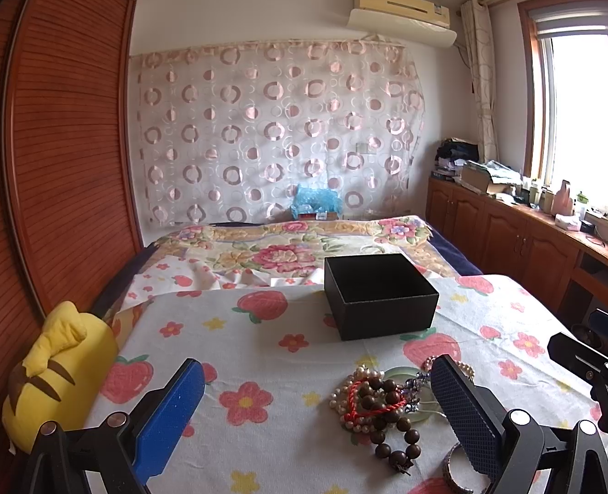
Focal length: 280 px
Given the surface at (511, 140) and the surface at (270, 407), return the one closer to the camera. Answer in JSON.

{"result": "surface at (270, 407)"}

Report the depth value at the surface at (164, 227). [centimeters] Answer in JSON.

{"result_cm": 217}

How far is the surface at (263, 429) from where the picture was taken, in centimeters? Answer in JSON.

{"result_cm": 22}

